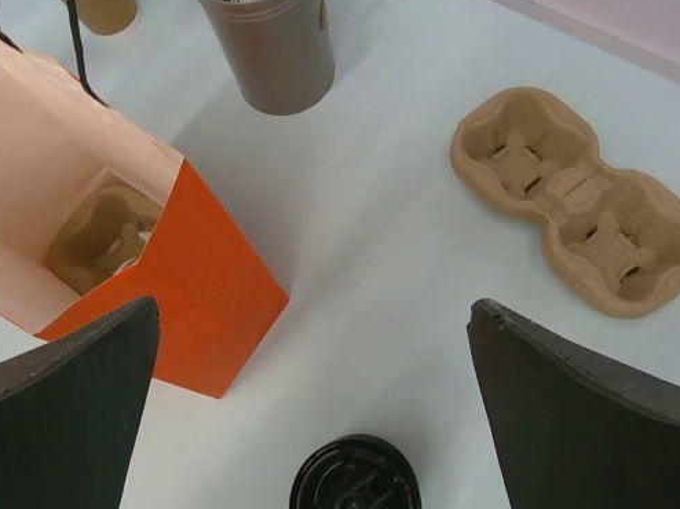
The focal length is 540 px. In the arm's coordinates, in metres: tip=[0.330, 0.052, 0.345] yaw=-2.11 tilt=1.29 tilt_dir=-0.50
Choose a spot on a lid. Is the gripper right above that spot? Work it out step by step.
Lid: at (355, 500)
Spot straight below the gripper: (364, 418)
Gap right in the picture ≈ -0.005 m
Gap up in the picture ≈ -0.059 m
Picture right, in the arm's axes = (cos(yaw), sin(yaw)) = (cos(-2.11), sin(-2.11)) = (-0.513, -0.858)
Picture up, in the arm's axes = (-sin(yaw), cos(yaw)) = (0.858, -0.513)
Move = gap right × picture right + gap up × picture up = -0.005 × (-0.513, -0.858) + (-0.059) × (0.858, -0.513) = (-0.048, 0.035) m
Target = tip + move = (0.330, 0.052) + (-0.048, 0.035) = (0.282, 0.087) m
Distance to move = √((-0.048)² + 0.035²) = 0.059 m
Lined up (within 0.02 m)? 0.059 ≥ 0.02, so no
